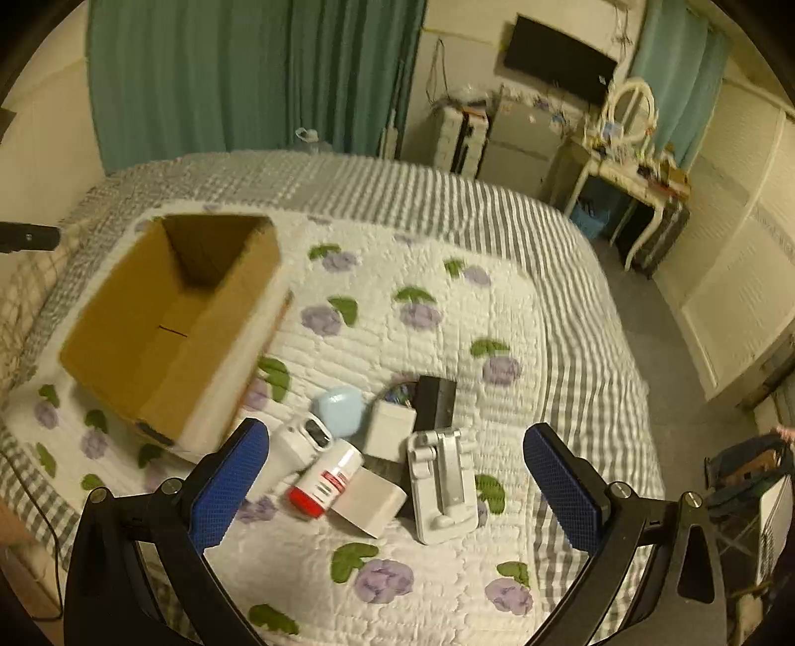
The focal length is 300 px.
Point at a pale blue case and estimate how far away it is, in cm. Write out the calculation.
Pixel: (341, 410)
Edges: (327, 391), (358, 429)
Apparent span = √((358 - 327)² + (429 - 391)²) = 49 px
Physical span ≈ 5.0 cm
Depth = focal length × physical span / apparent span = 300 × 5.0 / 49 = 30.6 cm
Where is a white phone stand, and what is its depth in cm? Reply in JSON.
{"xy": [445, 482], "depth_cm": 24.8}
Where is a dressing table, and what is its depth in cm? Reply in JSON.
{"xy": [623, 177], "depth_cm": 115.2}
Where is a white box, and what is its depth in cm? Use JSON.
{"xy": [393, 428], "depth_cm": 28.2}
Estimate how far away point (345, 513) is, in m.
0.234
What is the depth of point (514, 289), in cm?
44.5
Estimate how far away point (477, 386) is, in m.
0.340
